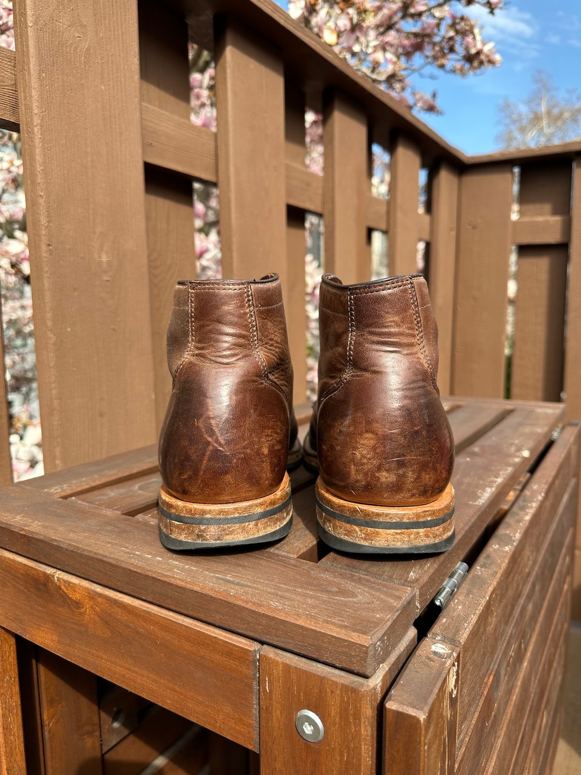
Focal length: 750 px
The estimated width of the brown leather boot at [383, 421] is 8.6 centimeters.
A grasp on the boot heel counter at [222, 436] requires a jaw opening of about 8.7 centimeters.
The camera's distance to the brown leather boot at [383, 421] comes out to 49.7 centimeters.
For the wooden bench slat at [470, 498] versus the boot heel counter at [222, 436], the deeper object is the wooden bench slat.
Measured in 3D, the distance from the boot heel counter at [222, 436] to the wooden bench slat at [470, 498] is 22.3 centimeters.
